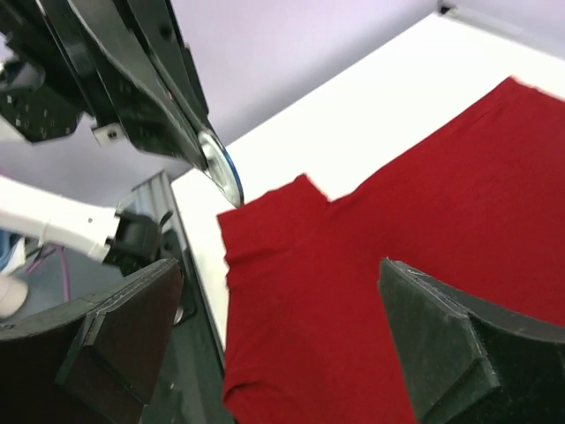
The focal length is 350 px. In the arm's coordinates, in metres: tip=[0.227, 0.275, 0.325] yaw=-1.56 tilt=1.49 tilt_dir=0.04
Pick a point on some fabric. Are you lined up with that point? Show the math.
Fabric: at (468, 208)
Where the gripper would land, going straight down: (377, 381)
Offset right in the image ≈ 0.156 m
Offset up in the image ≈ 0.210 m
Image right, in the arm's axes = (cos(yaw), sin(yaw)) = (cos(-1.56), sin(-1.56)) = (0.011, -1.000)
Image up, in the arm's axes = (-sin(yaw), cos(yaw)) = (1.000, 0.011)
Move = offset right * image right + offset up * image up = 0.156 * (0.011, -1.000) + 0.210 * (1.000, 0.011) = (0.212, -0.154) m
New position = tip + move = (0.227, 0.275) + (0.212, -0.154) = (0.439, 0.121) m
Length of the move = sqrt(0.212^2 + (-0.154)^2) = 0.262 m
Lined up (within 0.02 m)? 0.262 >= 0.02, so no
